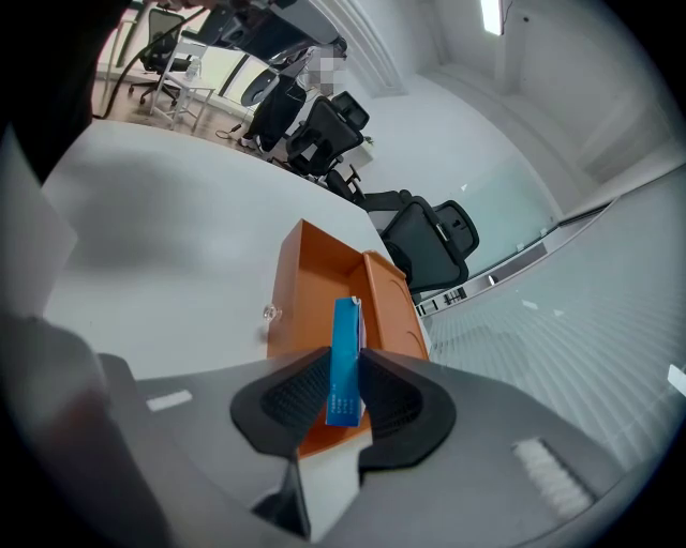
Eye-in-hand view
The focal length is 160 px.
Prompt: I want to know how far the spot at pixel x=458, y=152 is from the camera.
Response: About 141.3 centimeters.

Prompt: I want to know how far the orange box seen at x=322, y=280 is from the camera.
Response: About 26.1 centimeters.

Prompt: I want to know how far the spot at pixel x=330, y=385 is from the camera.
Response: About 9.6 centimeters.

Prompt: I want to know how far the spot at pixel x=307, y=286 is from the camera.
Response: About 23.2 centimeters.

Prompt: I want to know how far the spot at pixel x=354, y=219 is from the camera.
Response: About 53.0 centimeters.

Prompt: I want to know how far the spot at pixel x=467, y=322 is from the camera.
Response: About 55.6 centimeters.

